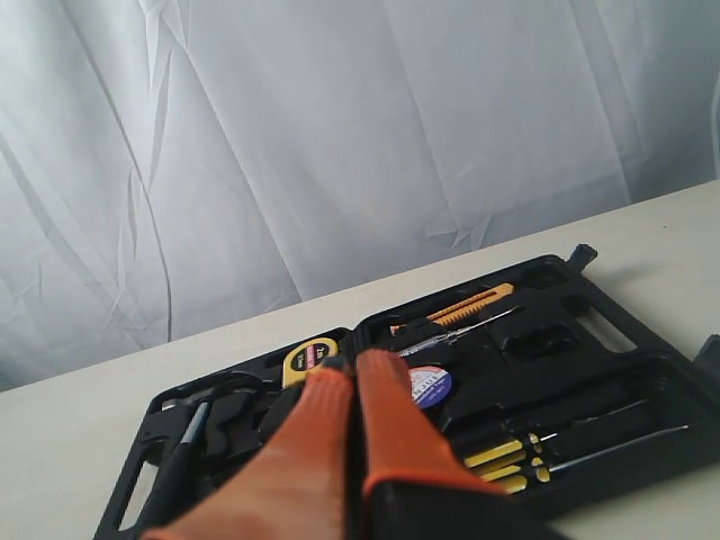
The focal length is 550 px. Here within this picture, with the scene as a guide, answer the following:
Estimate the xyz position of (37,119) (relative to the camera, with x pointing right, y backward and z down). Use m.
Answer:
(-0.415, -0.724, -0.165)

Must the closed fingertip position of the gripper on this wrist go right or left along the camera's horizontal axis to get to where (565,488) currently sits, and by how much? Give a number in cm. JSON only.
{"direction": "right", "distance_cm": 12.4}

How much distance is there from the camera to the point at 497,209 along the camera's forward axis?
0.758m

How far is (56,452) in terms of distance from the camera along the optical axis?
0.592 metres

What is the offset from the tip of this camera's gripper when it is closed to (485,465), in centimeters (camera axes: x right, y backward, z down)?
(8.4, -24.9, 11.2)

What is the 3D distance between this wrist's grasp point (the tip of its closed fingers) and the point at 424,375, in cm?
34.3

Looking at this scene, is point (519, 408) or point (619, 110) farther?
point (619, 110)

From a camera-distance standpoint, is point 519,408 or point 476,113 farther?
point 476,113

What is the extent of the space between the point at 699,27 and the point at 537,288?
39.6 centimetres

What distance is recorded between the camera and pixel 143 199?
2.519ft

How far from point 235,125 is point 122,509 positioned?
466mm

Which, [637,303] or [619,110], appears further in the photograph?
[619,110]

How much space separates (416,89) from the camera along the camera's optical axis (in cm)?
69.9

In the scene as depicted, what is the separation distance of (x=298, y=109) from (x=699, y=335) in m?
0.507

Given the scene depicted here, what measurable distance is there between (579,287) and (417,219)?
0.307 m

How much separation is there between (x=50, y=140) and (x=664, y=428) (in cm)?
75.3

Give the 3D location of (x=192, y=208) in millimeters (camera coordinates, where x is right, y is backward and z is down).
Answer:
(-230, -773, -54)

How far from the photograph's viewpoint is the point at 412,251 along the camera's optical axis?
0.791 m

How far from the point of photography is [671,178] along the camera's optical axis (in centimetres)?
73.2

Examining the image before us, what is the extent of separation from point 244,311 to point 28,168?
348mm

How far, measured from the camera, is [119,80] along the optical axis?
704 mm

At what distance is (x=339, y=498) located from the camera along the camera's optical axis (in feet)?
0.222

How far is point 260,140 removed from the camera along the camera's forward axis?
73.4 cm

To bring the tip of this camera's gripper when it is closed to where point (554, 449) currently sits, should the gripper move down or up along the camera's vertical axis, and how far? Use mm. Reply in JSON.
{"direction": "down", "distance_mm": 98}

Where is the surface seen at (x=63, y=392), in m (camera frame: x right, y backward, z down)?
(-0.382, -0.724, 0.188)
